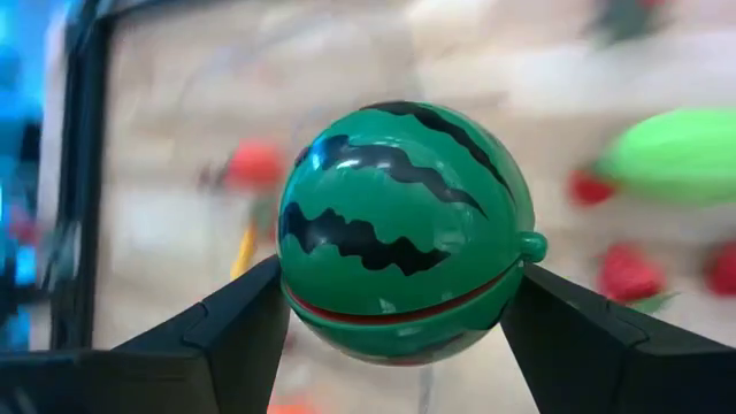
Width of the green fruit near (409, 240) please. I need it in metres.
0.056
